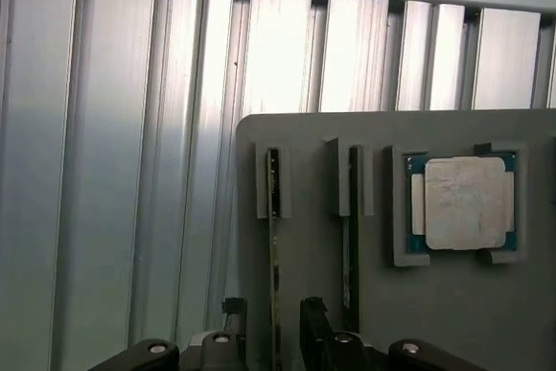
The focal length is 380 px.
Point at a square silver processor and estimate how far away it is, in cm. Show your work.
Pixel: (467, 212)
Edge pixels: (466, 157), (466, 249)
Apparent span = 249 - 157 = 92 px
Actual span: about 4.3 cm
Depth = focal length * actual span / apparent span = 380 * 4.3 / 92 = 17.8 cm
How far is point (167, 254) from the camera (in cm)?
19.4
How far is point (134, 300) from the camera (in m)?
0.194
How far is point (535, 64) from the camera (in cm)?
19.5
